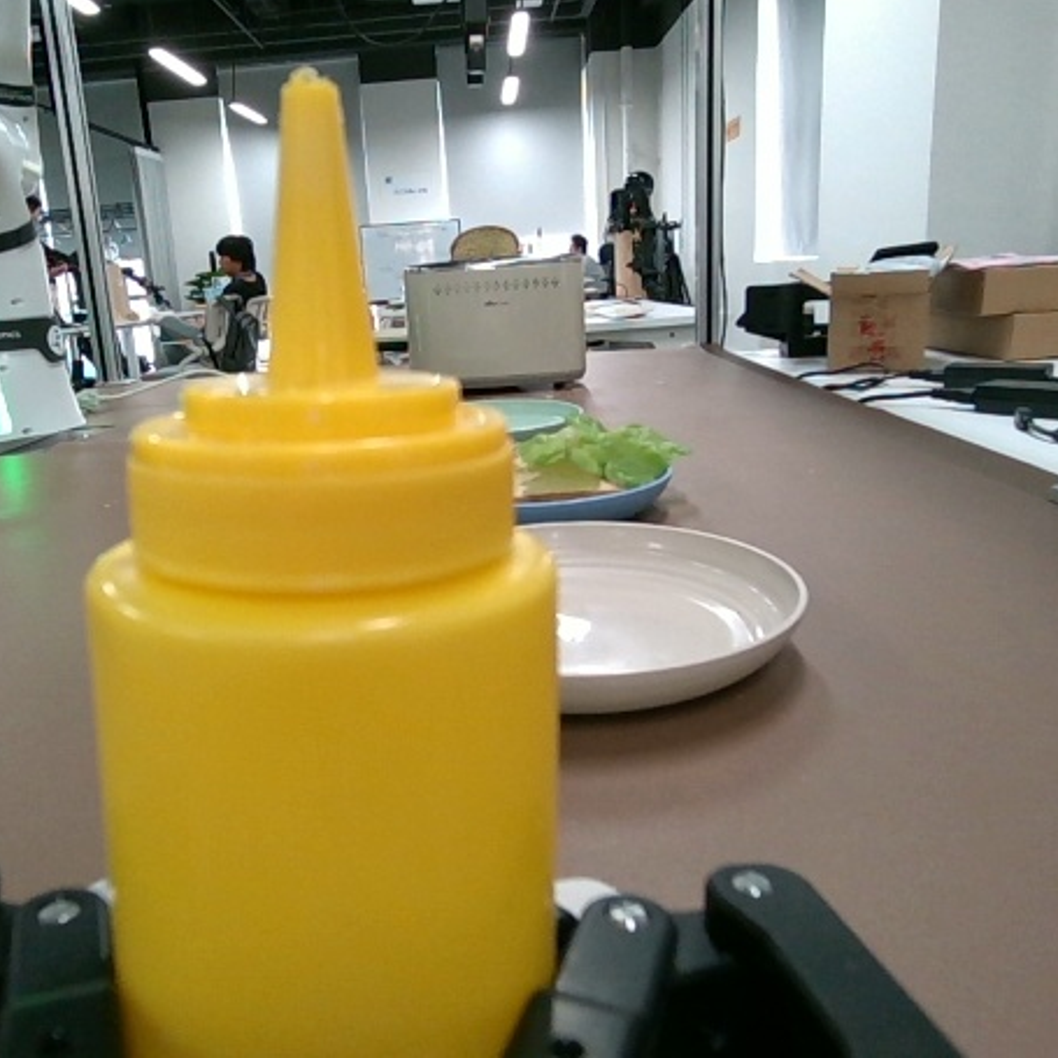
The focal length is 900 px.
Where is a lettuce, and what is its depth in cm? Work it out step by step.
Pixel: (633, 454)
Opposite edges: (530, 439), (670, 463)
Apparent size = sqrt((670 - 530)**2 + (463 - 439)**2) = 142 px
Actual size ~ 9.9 cm
Depth = focal length * actual size / apparent size = 900 * 9.9 / 142 = 62.7 cm
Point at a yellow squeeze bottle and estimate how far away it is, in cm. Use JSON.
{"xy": [324, 605], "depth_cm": 7.8}
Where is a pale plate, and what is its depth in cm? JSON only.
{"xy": [670, 610], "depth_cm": 41.8}
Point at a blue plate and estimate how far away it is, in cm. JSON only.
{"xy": [608, 505], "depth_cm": 56.2}
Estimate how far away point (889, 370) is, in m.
1.253
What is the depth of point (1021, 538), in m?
0.517
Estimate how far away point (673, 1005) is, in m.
0.096
